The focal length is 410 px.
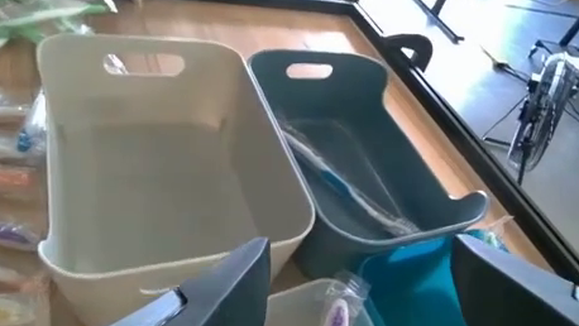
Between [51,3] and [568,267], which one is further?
[51,3]

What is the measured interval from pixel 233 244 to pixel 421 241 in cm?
13.3

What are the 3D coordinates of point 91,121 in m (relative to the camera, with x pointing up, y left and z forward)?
(0.032, 0.155, 0.339)

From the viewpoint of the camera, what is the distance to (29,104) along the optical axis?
34.0 cm

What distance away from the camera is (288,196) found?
26.5 centimetres

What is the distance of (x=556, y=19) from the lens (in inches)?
148.21

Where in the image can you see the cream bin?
(158, 168)

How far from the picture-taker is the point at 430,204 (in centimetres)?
33.8

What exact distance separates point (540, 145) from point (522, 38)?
6.511 feet

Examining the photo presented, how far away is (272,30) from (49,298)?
1.333 feet

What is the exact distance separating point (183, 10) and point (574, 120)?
2.821 m

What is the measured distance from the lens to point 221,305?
0.070 meters

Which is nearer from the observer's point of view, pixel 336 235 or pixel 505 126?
pixel 336 235

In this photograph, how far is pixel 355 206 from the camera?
0.355 meters

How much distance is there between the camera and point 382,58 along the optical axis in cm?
57.0

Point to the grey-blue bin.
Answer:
[353,162]

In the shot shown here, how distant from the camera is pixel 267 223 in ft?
0.980

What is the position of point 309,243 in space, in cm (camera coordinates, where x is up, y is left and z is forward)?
(-5.3, -1.3, 26.6)

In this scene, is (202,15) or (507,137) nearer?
(202,15)
